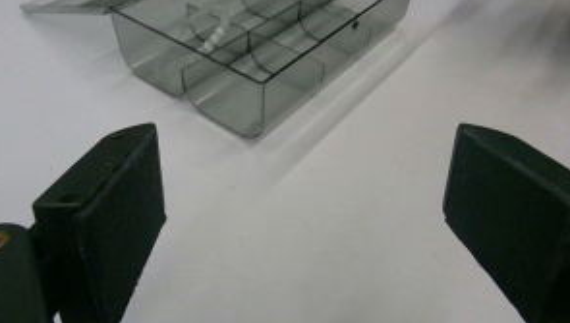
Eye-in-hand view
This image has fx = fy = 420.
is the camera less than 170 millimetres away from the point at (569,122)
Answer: No.
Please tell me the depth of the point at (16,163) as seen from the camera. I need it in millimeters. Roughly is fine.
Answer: 225 millimetres.
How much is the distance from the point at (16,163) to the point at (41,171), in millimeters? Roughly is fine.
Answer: 17 millimetres.
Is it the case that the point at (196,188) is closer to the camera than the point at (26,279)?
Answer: No.
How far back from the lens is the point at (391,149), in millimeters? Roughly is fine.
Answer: 247 millimetres.
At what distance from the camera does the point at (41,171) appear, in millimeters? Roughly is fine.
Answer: 222 millimetres.
